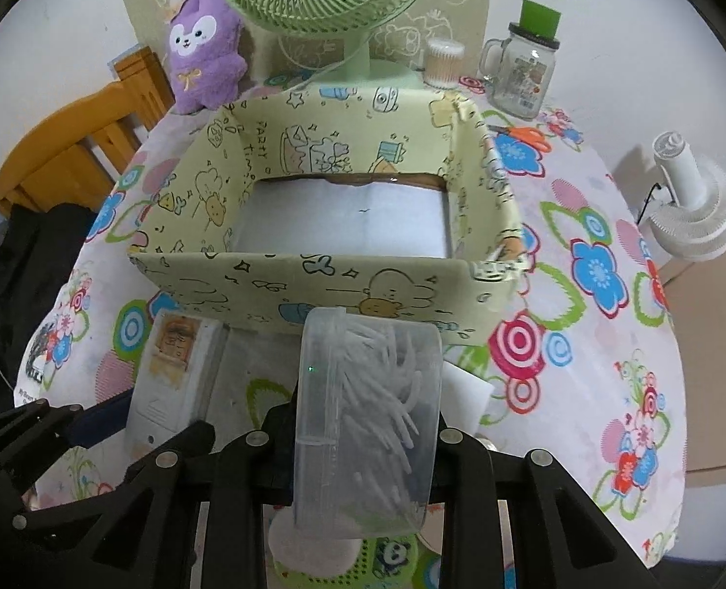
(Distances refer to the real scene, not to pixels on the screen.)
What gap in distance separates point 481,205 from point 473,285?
65mm

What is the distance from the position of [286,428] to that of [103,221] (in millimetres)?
388

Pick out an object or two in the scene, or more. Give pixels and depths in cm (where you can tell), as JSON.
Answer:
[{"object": "green fan", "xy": [325, 14]}, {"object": "white fan", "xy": [692, 199]}, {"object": "round table", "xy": [599, 283], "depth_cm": 22.1}]

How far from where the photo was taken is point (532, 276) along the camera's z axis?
223 millimetres

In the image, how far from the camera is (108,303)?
0.219m

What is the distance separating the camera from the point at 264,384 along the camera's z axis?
19.0cm

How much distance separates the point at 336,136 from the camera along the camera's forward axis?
212 millimetres

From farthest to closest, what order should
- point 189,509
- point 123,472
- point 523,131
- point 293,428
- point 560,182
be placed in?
point 523,131
point 560,182
point 123,472
point 293,428
point 189,509

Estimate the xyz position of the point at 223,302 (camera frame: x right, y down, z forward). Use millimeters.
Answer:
(-77, 4, 154)

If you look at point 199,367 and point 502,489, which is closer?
point 502,489

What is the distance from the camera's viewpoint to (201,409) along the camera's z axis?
12.1cm

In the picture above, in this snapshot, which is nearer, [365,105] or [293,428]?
[293,428]

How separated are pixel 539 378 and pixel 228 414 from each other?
22.2 centimetres

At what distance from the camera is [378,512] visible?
6.4 centimetres

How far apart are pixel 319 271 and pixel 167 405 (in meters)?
0.098

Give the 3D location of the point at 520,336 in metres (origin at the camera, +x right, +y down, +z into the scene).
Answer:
(0.118, 0.030, 0.201)

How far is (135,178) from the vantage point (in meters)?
0.302

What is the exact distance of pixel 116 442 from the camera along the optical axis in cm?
16.3
